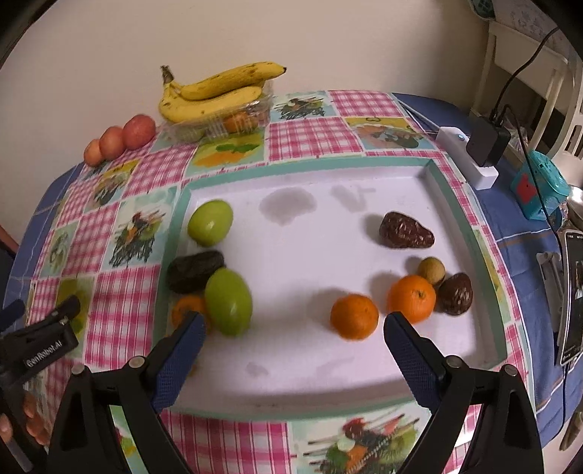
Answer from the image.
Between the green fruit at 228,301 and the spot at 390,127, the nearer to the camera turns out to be the green fruit at 228,301.
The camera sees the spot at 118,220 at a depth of 10.8 inches.
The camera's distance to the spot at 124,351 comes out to 6.8 inches.
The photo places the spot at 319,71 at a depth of 15.0 inches.
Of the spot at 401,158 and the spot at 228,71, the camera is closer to the spot at 401,158.
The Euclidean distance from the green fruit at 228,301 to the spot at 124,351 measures 5.8 inches.
